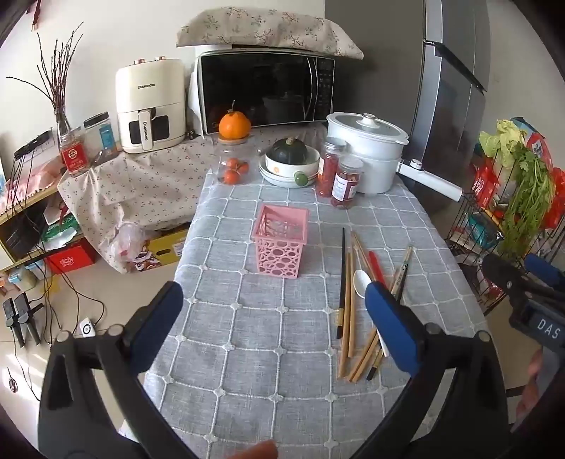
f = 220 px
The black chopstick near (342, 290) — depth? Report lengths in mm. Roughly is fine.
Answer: About 335mm
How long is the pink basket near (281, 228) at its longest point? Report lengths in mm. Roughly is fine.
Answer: About 115mm
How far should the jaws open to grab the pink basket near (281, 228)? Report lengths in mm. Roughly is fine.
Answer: About 71mm
